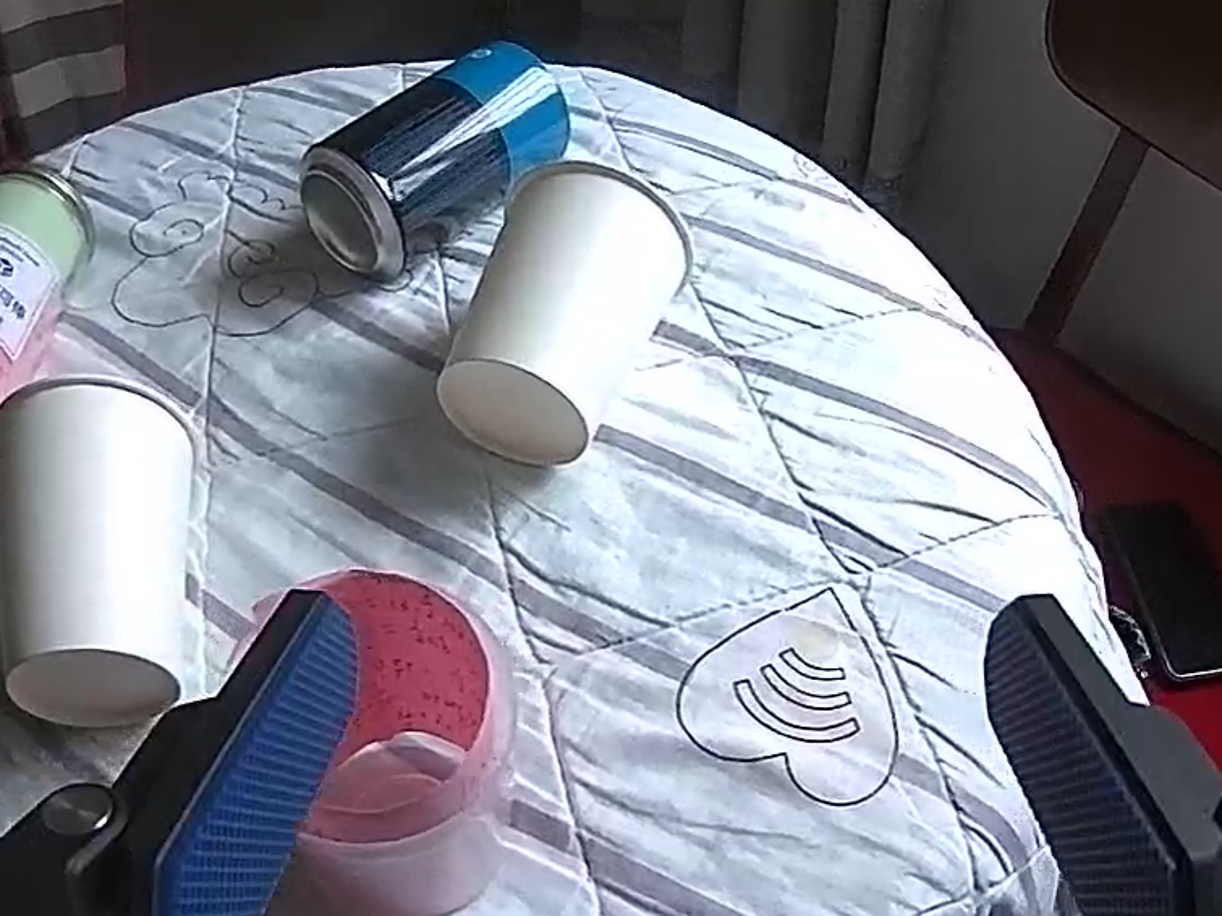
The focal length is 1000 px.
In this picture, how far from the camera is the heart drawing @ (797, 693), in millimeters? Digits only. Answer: 265
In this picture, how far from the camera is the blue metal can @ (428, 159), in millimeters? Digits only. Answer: 381
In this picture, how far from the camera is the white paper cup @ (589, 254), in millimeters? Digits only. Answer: 322
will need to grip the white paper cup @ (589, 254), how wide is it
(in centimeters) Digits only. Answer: 5.6
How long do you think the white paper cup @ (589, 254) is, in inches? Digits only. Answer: 4.1
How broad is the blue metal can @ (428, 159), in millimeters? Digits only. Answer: 59
